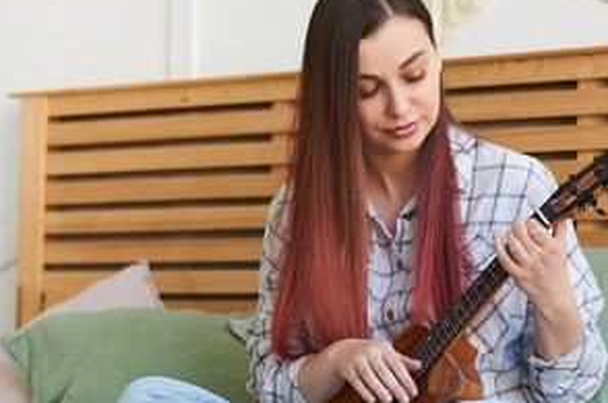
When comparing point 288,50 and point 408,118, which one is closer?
point 408,118

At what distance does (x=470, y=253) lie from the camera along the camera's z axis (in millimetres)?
2506

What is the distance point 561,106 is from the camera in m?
3.18

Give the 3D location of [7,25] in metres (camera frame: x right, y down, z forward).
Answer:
(-0.69, -0.41, 4.12)

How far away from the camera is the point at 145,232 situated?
3.81 metres

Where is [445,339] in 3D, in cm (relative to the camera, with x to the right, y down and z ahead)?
(19, 18, 234)

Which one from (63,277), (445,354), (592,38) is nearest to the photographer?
(445,354)

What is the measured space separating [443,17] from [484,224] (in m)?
0.98

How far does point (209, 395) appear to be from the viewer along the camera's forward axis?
7.89 feet

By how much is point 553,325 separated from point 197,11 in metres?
1.71

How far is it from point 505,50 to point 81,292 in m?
1.00

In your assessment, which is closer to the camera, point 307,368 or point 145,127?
point 307,368

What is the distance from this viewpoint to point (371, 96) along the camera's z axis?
2.56m

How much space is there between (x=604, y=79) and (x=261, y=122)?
0.76m

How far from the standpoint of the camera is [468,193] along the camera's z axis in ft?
8.37

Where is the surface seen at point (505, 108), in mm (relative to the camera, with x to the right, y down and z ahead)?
(373, -172, 3248)

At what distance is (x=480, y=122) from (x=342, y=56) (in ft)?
2.55

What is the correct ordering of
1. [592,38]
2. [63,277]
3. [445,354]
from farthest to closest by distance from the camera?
[63,277] → [592,38] → [445,354]

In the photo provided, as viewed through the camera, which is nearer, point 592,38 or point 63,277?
point 592,38

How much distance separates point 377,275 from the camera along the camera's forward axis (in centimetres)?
258

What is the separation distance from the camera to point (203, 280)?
11.9 ft

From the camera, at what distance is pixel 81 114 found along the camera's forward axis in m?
3.88

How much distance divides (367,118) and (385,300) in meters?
0.27
